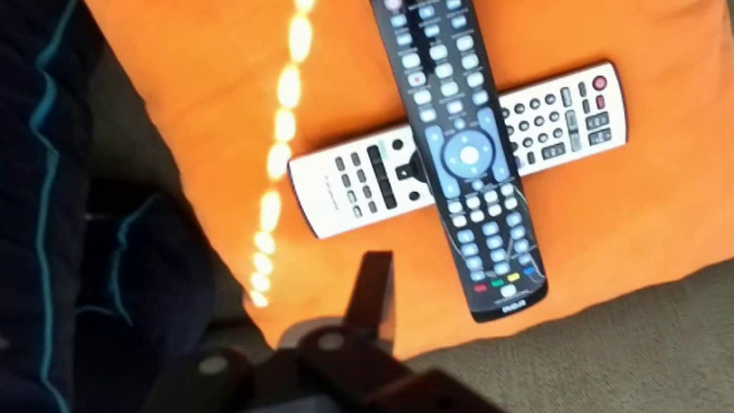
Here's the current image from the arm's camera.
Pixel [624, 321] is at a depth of 20.0 inches.
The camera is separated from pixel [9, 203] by 17.0 inches.
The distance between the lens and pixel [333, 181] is 14.8 inches.
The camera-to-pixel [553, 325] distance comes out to 20.6 inches.
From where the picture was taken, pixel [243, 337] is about 25.3 inches away.
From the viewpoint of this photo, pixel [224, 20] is 14.4 inches away.
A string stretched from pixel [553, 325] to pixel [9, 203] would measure 15.3 inches.
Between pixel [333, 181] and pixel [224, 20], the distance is 4.1 inches.
